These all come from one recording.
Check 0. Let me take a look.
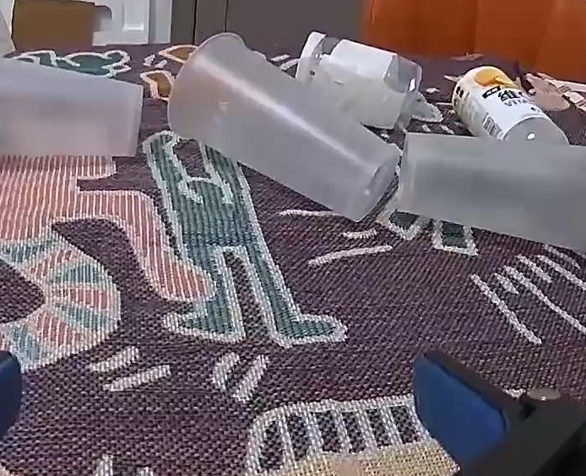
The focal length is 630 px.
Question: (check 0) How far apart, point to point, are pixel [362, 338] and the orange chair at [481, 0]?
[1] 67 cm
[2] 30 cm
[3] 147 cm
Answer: 1

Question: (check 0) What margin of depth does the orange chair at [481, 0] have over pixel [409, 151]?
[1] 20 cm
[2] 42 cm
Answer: 2

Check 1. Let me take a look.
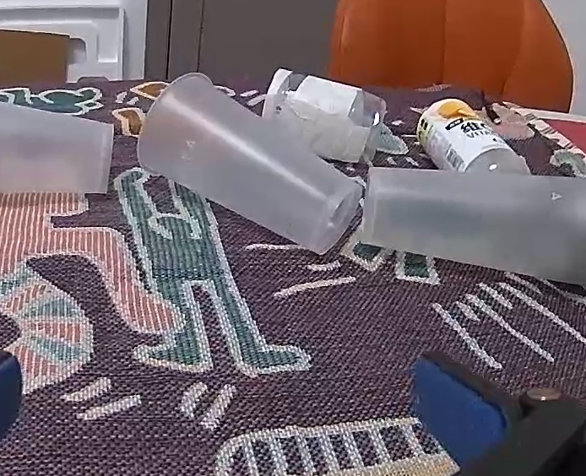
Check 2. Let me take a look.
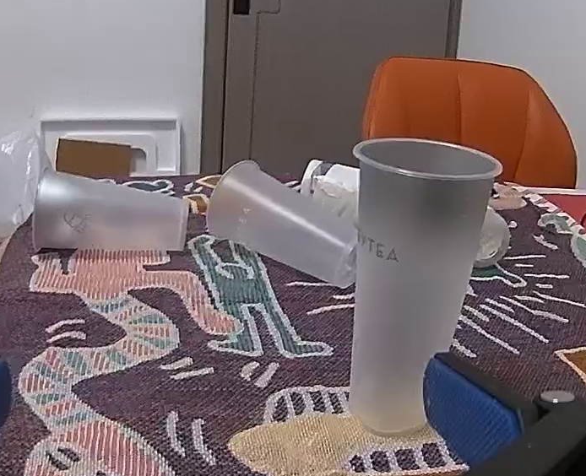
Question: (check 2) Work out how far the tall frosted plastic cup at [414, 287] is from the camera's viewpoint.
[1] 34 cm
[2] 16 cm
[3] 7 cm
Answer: 1

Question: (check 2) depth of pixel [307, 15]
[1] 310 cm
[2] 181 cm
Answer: 2

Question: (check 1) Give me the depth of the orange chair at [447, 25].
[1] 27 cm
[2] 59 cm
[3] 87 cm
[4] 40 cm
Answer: 3

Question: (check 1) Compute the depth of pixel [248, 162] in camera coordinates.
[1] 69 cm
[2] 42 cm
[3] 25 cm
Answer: 2

